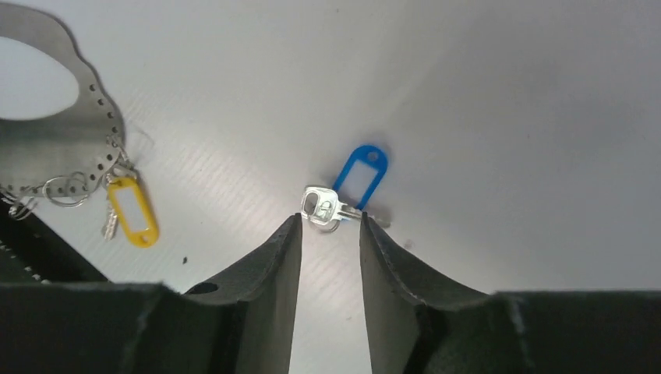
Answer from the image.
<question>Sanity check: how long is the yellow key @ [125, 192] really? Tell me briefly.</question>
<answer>In real life, the yellow key @ [125, 192] is about 4.8 centimeters long.</answer>
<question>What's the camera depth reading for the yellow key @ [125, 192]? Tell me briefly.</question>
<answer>Measured from the camera, the yellow key @ [125, 192] is 21.4 centimeters away.</answer>
